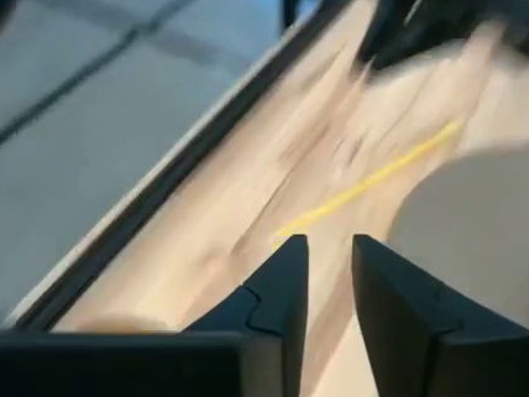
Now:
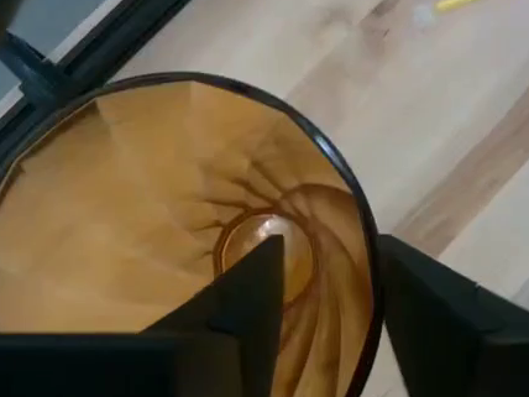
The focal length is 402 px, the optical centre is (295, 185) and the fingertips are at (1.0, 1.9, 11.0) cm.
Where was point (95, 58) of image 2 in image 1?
[47, 311]
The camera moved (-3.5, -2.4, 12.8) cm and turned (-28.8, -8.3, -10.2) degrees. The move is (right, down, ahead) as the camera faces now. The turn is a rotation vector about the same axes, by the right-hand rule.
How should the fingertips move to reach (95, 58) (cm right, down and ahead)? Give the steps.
In image 1: (47, 311)
Lens distortion: small, but the shift is too small to rely on once the turn is undone
Estimated depth ≈ 24.3 cm
Right of the camera ≈ -12.2 cm
Down from the camera ≈ -7.8 cm
From the fingertips = (right, down, depth) - fingertips = (-12.2, -7.8, 24.3) - (1.0, 1.9, 11.0) = (-13.2, -9.7, 13.3) cm
Between the fingers? no
